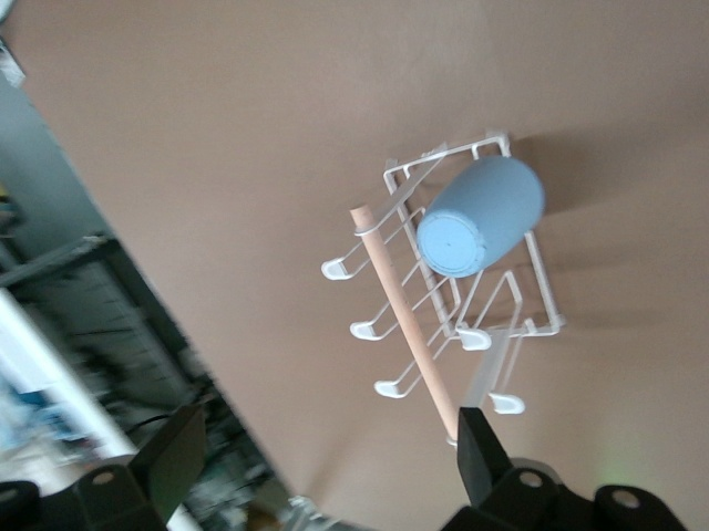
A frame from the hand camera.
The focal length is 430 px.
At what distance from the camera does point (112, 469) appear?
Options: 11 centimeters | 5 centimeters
11 centimeters
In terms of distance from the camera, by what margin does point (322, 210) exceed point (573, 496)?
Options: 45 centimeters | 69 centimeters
45 centimeters
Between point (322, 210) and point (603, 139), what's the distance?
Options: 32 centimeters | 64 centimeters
32 centimeters
